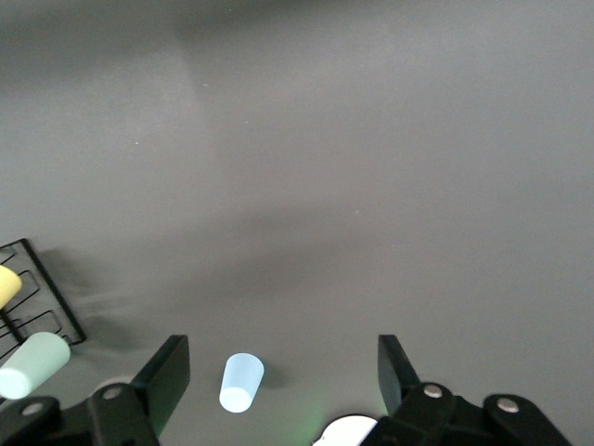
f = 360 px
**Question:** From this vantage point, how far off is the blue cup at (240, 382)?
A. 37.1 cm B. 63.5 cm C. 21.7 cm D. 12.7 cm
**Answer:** B.

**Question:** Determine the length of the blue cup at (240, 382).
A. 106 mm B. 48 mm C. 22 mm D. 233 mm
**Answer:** A.

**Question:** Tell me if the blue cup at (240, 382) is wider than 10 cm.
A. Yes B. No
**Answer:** B.

